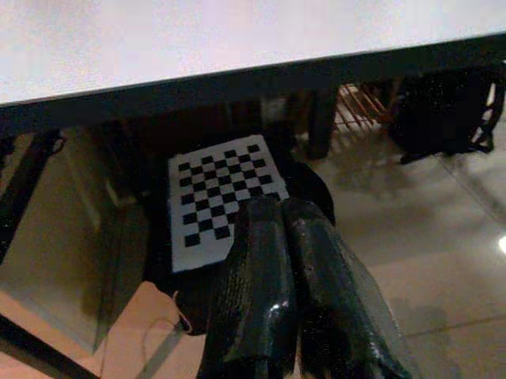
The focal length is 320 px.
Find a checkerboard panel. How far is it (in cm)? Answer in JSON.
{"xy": [222, 197], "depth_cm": 75.9}
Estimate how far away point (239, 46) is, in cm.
17.2
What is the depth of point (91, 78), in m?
0.16
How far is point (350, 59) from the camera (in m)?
0.16
